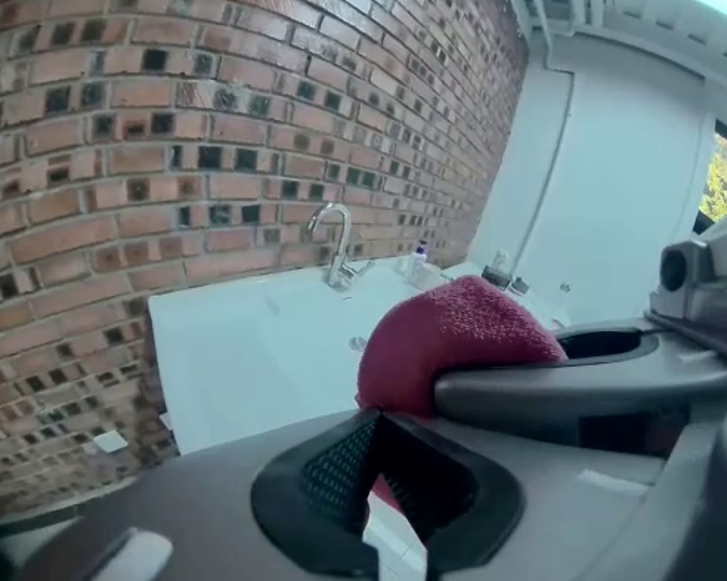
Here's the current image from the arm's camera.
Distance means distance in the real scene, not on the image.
Input: Measure how far the spot at (424, 178) and the spot at (350, 294) are from each other. Roughly is fine.
Output: 590 millimeters
Input: the depth at the spot at (340, 219)? Roughly is fine.
Output: The depth is 685 millimeters.
Input: Looking at this photo, what's the depth of the spot at (424, 178)? Roughly is fine.
Output: Around 862 millimeters.
Input: depth from camera for the spot at (399, 357)
Roughly is fine.
Output: I'd say 91 millimeters.
Input: The spot at (207, 343) is it farther from camera than the spot at (350, 294)?
Output: no
Input: farther from camera: the spot at (557, 275) or the spot at (291, 207)?
Output: The spot at (557, 275) is farther.
